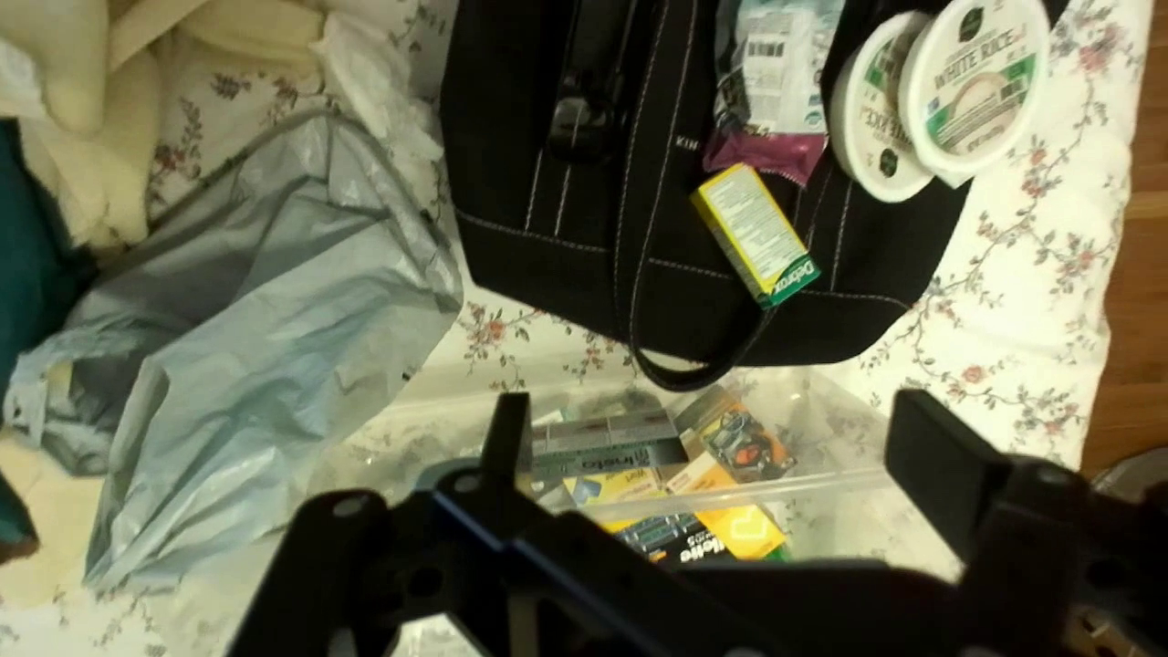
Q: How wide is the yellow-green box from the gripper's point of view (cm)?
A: 5.3 cm.
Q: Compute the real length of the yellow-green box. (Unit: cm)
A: 10.5 cm.
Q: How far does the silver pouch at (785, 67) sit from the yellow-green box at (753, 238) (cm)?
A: 11.7 cm.
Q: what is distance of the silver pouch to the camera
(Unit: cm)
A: 45.4 cm.
